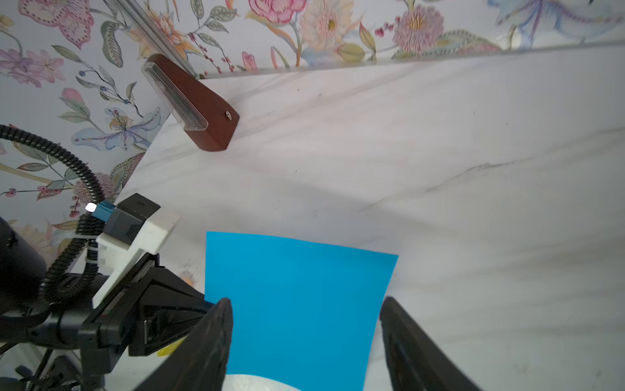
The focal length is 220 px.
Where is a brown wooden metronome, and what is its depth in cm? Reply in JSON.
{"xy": [205, 114], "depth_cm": 47.5}
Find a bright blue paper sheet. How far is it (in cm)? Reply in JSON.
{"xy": [304, 291], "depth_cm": 22.0}
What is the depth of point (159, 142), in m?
0.65
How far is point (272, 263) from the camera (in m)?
0.22
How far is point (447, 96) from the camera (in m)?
0.39
